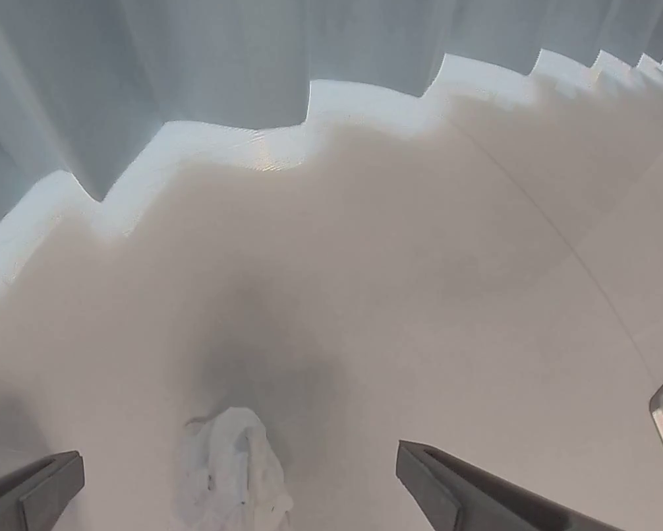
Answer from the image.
Which is at a greater distance from the camera, the spot at pixel (450, 465) or the spot at pixel (385, 85)? Answer in a sentence.

I'd go with the spot at pixel (385, 85).

What's the 3D distance the spot at pixel (190, 149) to the spot at pixel (385, 85) (inches)? Tell me briefly.

roughly 10.2 inches

The spot at pixel (455, 221) vs the spot at pixel (28, 88): is the first one nearer the camera?

No.

Which is further off, the spot at pixel (413, 312) or the spot at pixel (321, 23)? Answer in a sentence.

The more distant is the spot at pixel (321, 23).

How distant is the spot at pixel (450, 465) from the spot at pixel (455, 221) (inches)? Tell me briefly.

Close to 12.0 inches.

